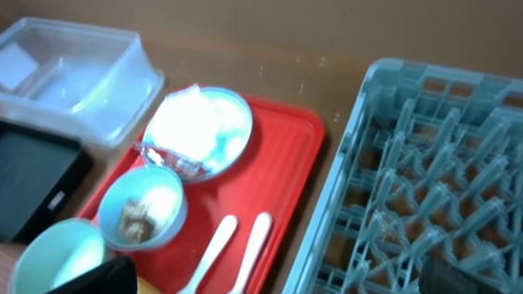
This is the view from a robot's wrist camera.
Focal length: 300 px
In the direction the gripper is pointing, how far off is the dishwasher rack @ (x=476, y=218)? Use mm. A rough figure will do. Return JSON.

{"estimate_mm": 207}

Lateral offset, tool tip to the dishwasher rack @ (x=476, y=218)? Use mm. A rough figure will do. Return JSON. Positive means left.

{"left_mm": -223}

